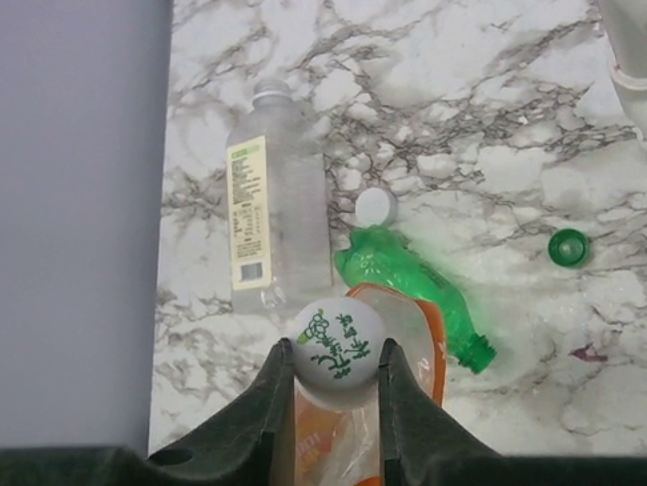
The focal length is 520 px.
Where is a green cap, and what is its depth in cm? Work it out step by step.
Pixel: (567, 246)
Endpoints: (549, 248), (589, 248)
Size in pixels = 589 - 549 = 40 px
True size ~ 2.9 cm
Depth = focal length * true size / size in pixels = 520 * 2.9 / 40 = 37.7 cm
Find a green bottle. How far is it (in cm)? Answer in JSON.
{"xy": [378, 257], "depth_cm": 44.2}
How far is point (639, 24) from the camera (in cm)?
13.1
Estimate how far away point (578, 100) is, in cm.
41.4
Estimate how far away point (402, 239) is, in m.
0.49
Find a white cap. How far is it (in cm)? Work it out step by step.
Pixel: (376, 204)
Endpoints: (356, 207), (397, 207)
Size in pixels = 397 - 356 = 41 px
True size ~ 4.1 cm
Depth = focal length * true size / size in pixels = 520 * 4.1 / 41 = 52.0 cm
